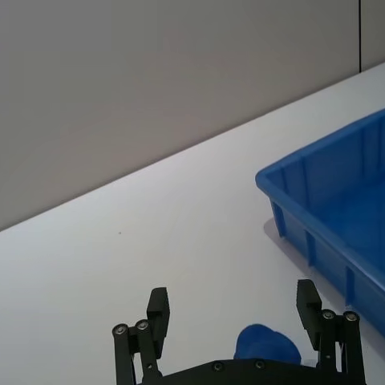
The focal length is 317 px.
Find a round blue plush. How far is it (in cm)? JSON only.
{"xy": [267, 346], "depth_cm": 19.5}
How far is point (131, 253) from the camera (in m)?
0.340
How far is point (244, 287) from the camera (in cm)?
27.2
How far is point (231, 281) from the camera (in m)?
0.280
